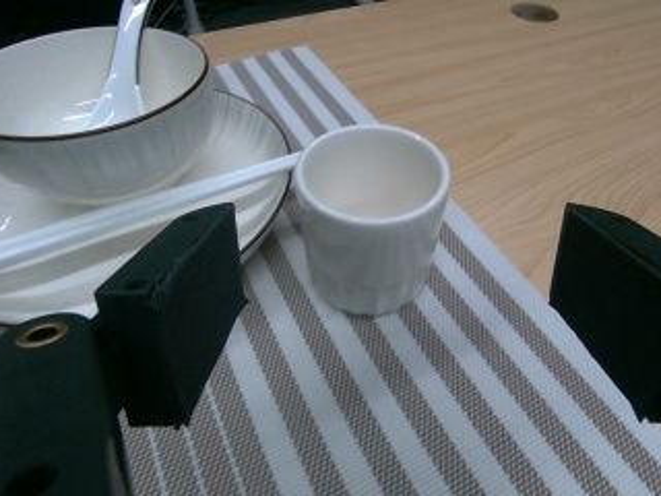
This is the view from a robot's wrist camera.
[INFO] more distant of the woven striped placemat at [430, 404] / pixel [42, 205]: pixel [42, 205]
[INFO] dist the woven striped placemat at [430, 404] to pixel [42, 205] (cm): 23.9
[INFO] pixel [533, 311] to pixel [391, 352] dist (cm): 7.6
